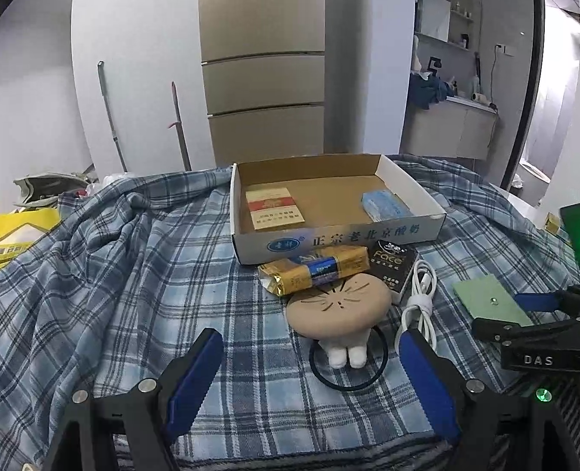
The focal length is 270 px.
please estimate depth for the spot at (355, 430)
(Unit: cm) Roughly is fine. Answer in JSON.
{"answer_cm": 13}

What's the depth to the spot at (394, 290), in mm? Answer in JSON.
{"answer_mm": 208}

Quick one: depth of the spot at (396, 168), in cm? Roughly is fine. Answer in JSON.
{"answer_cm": 37}

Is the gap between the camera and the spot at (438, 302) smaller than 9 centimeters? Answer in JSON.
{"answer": false}

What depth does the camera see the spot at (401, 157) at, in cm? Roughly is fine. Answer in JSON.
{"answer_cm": 42}

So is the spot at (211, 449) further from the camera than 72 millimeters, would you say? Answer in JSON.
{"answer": true}

